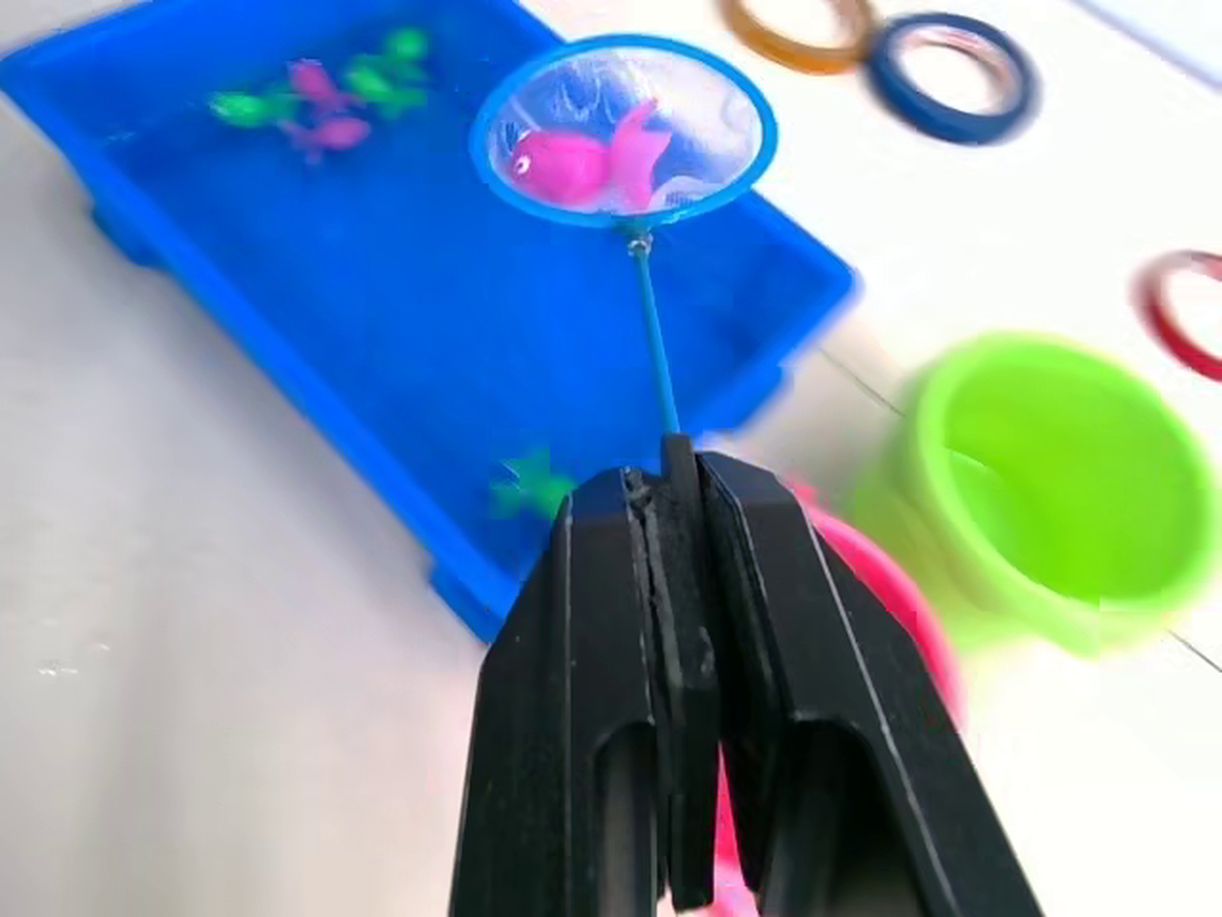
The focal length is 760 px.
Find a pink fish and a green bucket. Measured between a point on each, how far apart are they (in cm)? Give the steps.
Pink fish: pixel (562, 167), depth ≈ 19.0 cm
Green bucket: pixel (1041, 495), depth ≈ 30.4 cm
Offset in the image plane ≈ 20.9 cm
Depth offset = 30.4 − 19.0 = 11.4 cm
Distance = √(offset in the image plane² + depth offset²) = √(20.9² + 11.4²) = 23.8 cm
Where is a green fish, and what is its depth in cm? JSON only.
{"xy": [363, 77], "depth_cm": 36.0}
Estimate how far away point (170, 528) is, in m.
0.291
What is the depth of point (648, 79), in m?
0.199
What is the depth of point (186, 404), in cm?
31.2
